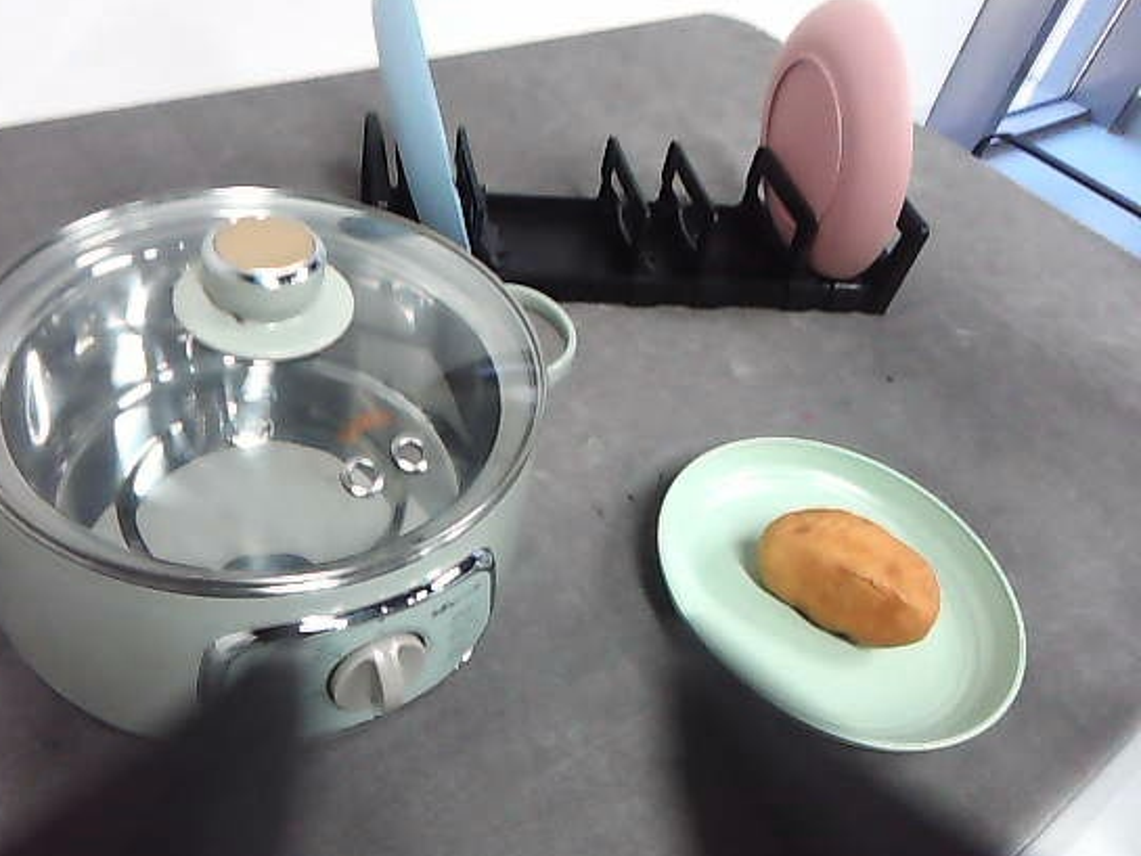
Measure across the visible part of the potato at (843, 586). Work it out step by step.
True size ≈ 6.0 cm
Edges: (824, 626), (875, 524)
Apparent size = sqrt((875 - 824)^2 + (626 - 524)^2) = 114 px
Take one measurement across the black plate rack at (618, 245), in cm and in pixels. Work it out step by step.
True size ≈ 10.2 cm
Edges: (684, 303), (693, 170)
Apparent size = sqrt((693 - 684)^2 + (303 - 170)^2) = 133 px
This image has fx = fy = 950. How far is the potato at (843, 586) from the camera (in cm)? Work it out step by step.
Distance = focal length * true size / apparent size = 950 * 6.0 / 114 = 50.0 cm
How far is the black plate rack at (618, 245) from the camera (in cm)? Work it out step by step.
Distance = focal length * true size / apparent size = 950 * 10.2 / 133 = 72.9 cm
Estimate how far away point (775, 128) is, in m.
0.74
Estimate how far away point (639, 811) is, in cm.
8.9
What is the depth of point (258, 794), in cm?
8.4
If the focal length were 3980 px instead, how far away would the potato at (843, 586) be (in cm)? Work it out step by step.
Distance = focal length * true size / apparent size = 3980 * 6.0 / 114 = 209.5 cm
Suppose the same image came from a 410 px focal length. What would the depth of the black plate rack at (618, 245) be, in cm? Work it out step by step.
Distance = focal length * true size / apparent size = 410 * 10.2 / 133 = 31.4 cm
